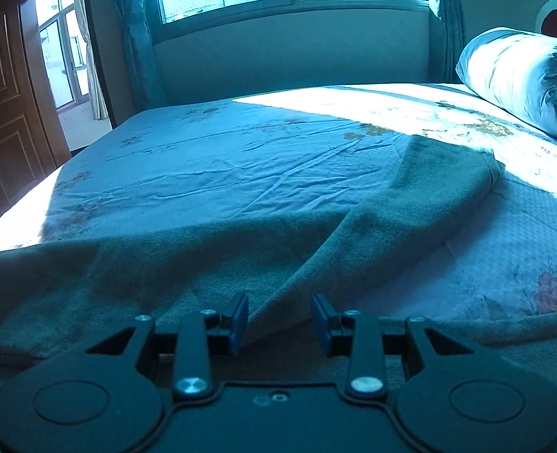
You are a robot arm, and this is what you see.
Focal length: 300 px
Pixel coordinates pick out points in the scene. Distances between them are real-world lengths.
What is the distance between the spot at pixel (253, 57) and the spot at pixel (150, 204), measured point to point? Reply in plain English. About 1.312 m.
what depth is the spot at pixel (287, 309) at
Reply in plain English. Its depth is about 0.165 m.
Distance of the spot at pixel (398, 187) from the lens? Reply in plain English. Close to 0.325 m.
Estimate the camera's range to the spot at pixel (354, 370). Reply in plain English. 0.061 m, roughly.
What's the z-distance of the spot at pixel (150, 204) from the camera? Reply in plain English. Approximately 0.404 m.
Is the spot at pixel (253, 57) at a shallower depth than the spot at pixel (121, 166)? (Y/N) N
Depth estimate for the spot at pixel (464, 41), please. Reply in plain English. Around 1.131 m.
